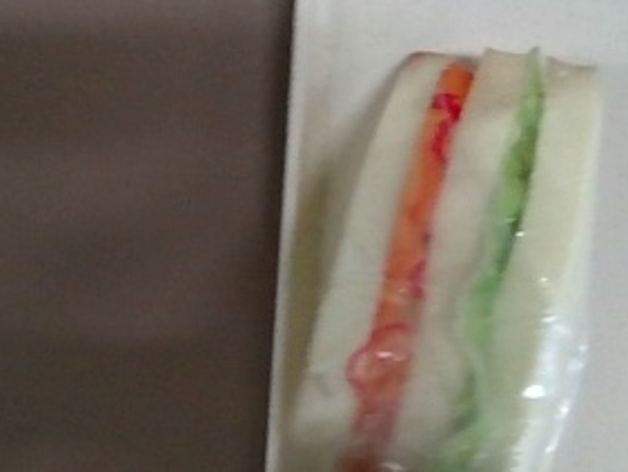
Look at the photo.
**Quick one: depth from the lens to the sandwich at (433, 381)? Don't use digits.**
six inches

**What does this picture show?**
A blurry close-up shows a wrapped white-bread sandwich with orange-red and green fillings on a pale surface, beside a plain dark brownish-grey area.

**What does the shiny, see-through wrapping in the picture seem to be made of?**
Clear plastic

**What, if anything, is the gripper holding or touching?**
Nothing visible; no gripper is in view

